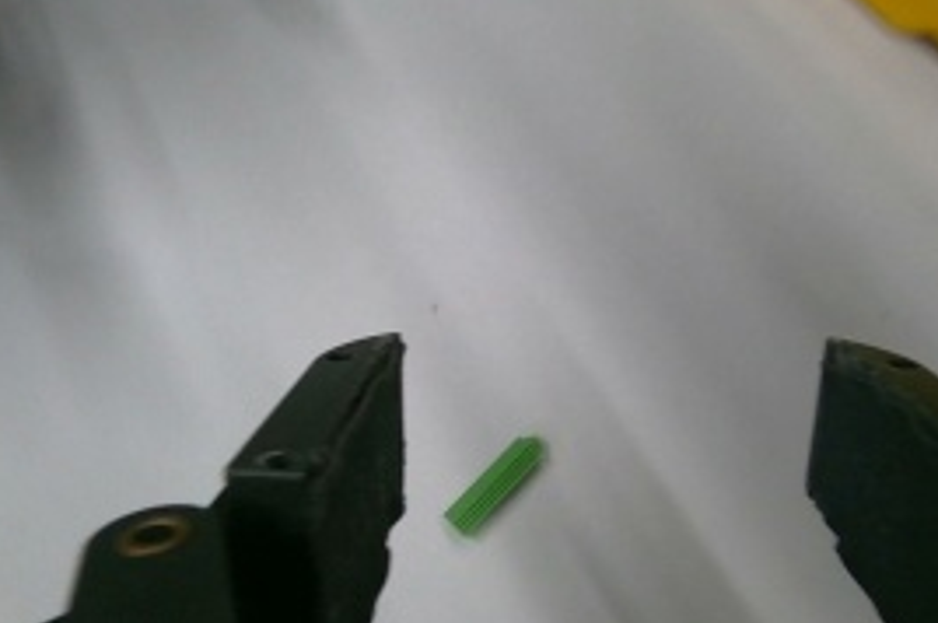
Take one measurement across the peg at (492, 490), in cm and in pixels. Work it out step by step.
Actual size ~ 2.7 cm
Edge pixels: (453, 530), (542, 441)
Size in pixels = sqrt((542 - 453)**2 + (530 - 441)**2) = 126 px
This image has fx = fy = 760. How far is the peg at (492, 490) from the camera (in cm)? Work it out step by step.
Depth = focal length * actual size / size in pixels = 760 * 2.7 / 126 = 16.3 cm
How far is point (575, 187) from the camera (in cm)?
19.5
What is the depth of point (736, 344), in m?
0.174
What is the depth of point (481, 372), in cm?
17.7
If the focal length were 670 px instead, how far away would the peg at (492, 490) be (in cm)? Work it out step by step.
Depth = focal length * actual size / size in pixels = 670 * 2.7 / 126 = 14.4 cm
